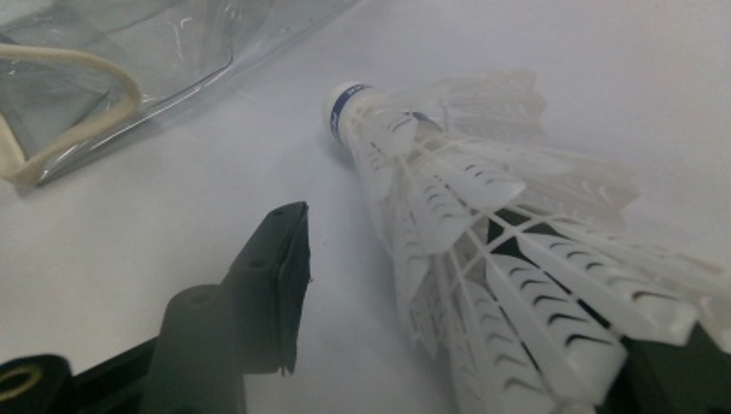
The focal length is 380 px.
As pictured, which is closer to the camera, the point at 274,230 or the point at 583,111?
the point at 274,230

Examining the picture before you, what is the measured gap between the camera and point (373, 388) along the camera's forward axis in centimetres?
10.6

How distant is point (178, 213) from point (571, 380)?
0.483 feet

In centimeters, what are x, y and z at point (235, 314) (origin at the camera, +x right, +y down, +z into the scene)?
(-2.3, 1.9, 6.6)

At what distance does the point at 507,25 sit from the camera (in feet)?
0.631

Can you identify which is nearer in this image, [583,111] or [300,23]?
[583,111]

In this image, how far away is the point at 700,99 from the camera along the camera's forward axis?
147mm

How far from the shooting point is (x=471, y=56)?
18.2 cm

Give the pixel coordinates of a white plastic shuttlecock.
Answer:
[481, 225]

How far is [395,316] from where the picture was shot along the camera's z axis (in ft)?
0.383

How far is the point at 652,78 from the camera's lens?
15.7cm

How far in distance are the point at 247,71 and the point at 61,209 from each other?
0.109m

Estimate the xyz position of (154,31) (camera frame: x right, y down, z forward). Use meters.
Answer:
(-0.136, -0.113, 0.240)

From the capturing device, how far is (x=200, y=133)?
0.179 metres

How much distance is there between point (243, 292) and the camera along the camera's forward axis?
0.071m

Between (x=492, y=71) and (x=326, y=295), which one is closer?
(x=326, y=295)

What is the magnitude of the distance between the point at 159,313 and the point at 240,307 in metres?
0.079

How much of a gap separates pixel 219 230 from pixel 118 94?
0.103 m
